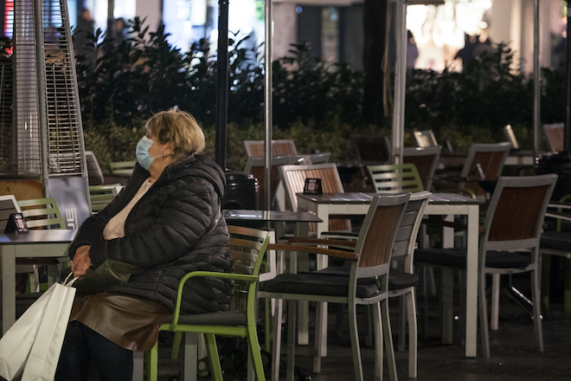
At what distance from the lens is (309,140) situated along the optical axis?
29745 millimetres

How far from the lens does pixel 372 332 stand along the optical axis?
16.9 meters

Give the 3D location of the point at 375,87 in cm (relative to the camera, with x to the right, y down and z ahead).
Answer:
(98, -111, 3142)

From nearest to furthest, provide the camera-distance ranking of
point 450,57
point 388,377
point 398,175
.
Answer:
point 388,377, point 398,175, point 450,57

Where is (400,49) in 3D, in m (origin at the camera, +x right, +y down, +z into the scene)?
(0.82, -1.00, 20.56)

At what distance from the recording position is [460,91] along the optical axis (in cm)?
3281

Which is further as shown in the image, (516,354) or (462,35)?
(462,35)

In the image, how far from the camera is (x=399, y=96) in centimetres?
2025

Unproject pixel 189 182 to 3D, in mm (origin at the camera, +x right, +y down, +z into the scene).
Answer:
(-399, -34, 12060)

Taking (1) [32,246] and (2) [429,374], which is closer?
(1) [32,246]

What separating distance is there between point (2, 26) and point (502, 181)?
10.3 ft

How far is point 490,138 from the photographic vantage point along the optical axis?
3219cm

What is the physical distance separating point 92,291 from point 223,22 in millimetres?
6214

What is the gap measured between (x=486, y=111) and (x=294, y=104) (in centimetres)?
295

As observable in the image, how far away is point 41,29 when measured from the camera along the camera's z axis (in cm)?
1666

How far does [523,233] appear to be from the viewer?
16.7 meters

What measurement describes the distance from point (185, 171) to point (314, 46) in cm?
5266

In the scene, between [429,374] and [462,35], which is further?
[462,35]

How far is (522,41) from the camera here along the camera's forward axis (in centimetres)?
5171

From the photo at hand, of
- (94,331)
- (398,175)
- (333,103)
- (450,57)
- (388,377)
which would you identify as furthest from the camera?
(450,57)

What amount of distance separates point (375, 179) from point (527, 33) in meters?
41.8

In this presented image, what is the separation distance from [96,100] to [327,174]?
826 centimetres

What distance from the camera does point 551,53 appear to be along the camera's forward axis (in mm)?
55544
